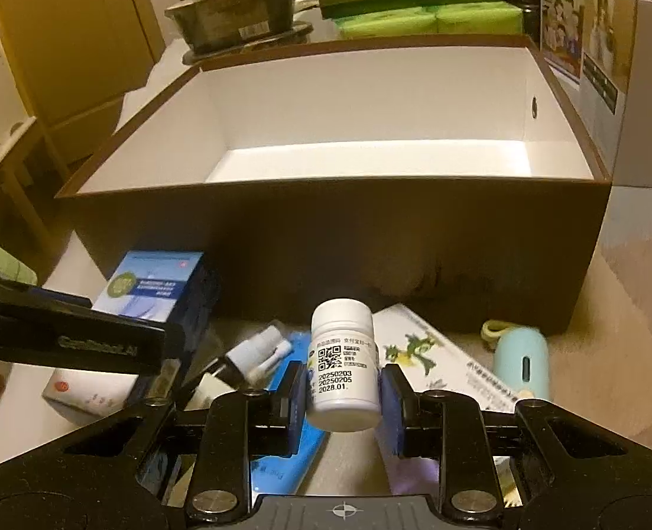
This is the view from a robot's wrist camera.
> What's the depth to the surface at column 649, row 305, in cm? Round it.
25 cm
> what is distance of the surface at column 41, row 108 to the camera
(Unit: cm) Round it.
166 cm
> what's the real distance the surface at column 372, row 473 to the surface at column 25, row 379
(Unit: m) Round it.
0.31 m
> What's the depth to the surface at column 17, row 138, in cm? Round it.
116 cm
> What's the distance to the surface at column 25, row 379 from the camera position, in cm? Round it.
31 cm
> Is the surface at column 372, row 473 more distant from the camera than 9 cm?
yes
